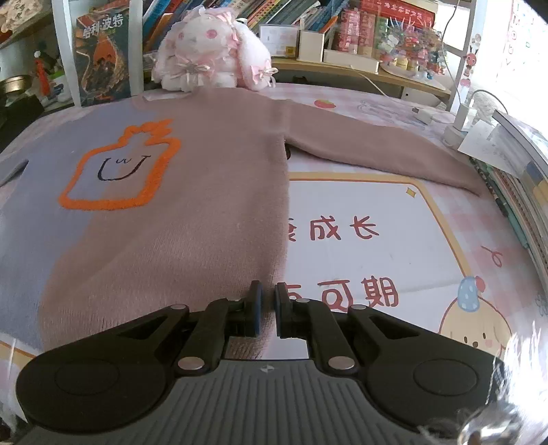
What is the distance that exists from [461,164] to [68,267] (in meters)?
0.486

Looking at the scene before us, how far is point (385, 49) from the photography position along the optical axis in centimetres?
42.1

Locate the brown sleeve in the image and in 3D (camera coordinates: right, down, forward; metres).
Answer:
[377,147], at (0.142, -0.101, 0.291)

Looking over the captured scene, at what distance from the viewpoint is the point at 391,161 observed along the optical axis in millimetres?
273

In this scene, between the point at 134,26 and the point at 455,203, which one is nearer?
the point at 455,203

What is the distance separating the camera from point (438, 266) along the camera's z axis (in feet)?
0.611

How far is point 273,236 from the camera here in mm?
191

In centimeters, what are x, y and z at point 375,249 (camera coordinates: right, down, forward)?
(9.1, 1.8, 19.8)

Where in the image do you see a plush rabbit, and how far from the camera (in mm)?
(209, 51), 352 mm

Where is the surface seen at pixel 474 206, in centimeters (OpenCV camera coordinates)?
(26.2, -2.6, 24.1)

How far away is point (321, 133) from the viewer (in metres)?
0.305

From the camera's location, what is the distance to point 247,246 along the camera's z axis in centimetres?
18.5

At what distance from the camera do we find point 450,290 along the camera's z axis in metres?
0.170

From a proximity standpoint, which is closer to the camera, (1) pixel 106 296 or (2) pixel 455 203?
(1) pixel 106 296

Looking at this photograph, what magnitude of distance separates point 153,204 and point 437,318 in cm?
25.7

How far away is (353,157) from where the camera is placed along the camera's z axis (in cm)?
27.2

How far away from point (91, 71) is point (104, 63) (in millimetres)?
46

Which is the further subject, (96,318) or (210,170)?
(210,170)

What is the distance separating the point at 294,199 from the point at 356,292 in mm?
103
